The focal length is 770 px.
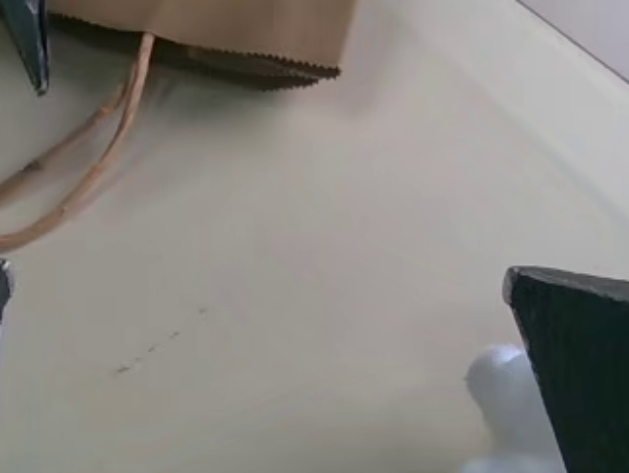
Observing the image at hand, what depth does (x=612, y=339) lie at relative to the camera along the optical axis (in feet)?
0.281

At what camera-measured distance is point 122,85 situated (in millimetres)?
251

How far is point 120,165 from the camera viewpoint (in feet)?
0.769

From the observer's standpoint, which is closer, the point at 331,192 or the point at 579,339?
the point at 579,339

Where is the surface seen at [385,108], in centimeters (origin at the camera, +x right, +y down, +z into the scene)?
(2.4, -4.5, 27.4)

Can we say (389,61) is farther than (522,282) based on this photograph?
Yes

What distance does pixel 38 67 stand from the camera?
207mm

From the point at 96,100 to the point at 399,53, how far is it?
0.116 m

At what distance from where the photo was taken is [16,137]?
0.231 metres

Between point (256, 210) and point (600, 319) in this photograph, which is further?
point (256, 210)

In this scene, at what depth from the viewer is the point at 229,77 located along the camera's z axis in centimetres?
26.6

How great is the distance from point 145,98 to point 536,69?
15.1 cm

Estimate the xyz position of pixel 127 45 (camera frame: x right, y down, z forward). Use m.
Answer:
(-0.066, -0.067, 0.264)

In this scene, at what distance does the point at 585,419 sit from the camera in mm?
90

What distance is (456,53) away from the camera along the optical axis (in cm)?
30.1

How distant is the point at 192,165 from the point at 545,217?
11.5 centimetres

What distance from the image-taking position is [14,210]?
0.217m

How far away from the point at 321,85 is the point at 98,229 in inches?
3.90

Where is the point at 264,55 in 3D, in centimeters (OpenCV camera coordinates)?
(-1.7, -6.0, 25.3)

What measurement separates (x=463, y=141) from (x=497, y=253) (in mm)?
46

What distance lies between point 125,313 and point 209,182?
0.173ft
